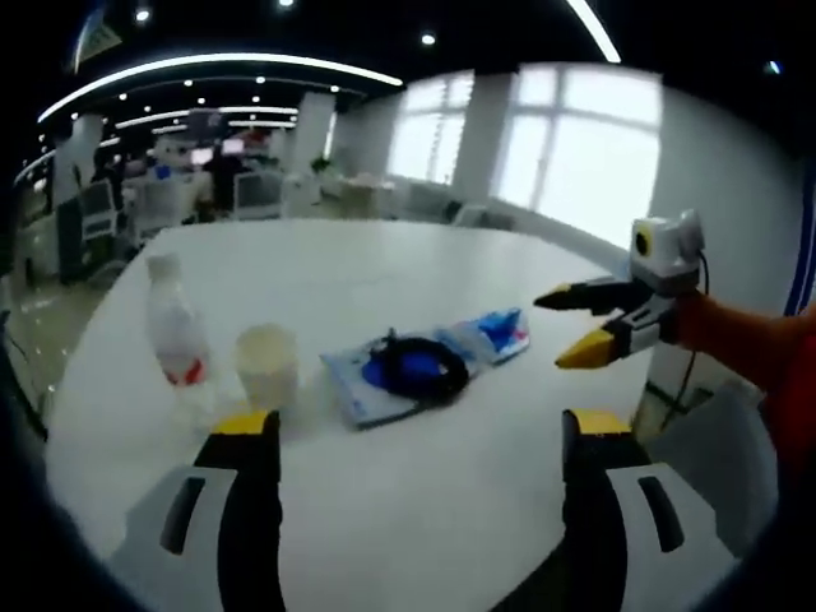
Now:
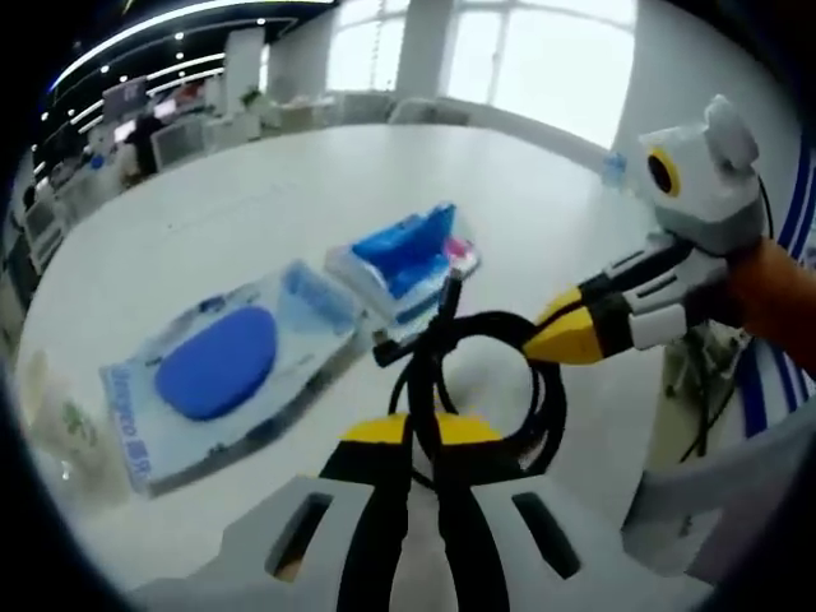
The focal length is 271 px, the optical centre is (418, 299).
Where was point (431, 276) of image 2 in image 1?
[509, 345]
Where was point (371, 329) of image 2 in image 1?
[479, 367]
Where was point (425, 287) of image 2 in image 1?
[506, 350]
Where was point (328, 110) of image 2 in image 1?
[390, 195]
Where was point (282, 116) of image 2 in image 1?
[343, 189]
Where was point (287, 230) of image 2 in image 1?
[419, 307]
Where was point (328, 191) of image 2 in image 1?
[434, 285]
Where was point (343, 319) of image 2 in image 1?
[475, 357]
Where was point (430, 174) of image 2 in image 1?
[496, 282]
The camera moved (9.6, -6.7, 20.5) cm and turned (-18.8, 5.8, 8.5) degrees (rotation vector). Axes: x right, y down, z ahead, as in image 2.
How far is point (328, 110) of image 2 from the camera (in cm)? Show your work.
In image 1: (390, 195)
Lens distortion: too large to triangulate
Estimated depth: about 235.1 cm
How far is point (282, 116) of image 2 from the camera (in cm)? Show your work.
In image 1: (343, 189)
Lens distortion: too large to triangulate
Estimated depth: about 237.7 cm
